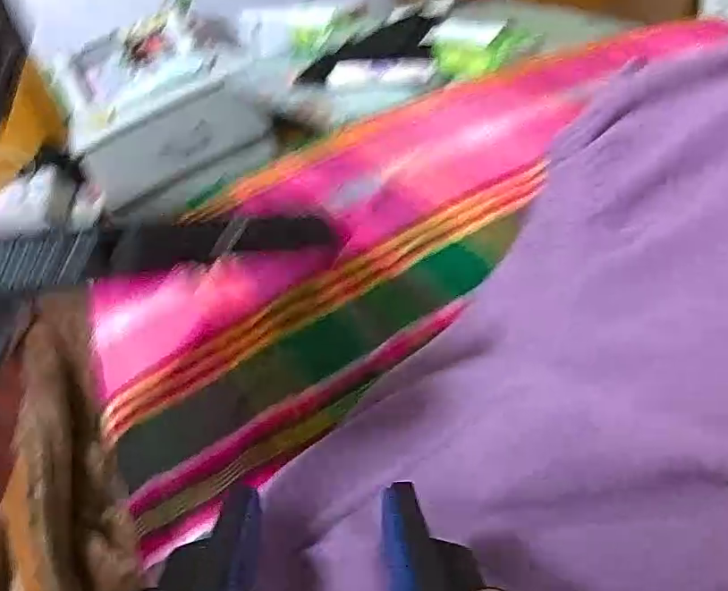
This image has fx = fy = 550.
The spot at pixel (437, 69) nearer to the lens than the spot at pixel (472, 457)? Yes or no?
no
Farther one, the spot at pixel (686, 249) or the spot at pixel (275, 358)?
the spot at pixel (275, 358)
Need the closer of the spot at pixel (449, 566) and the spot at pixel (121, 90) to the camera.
the spot at pixel (449, 566)
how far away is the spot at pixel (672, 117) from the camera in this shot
0.231m
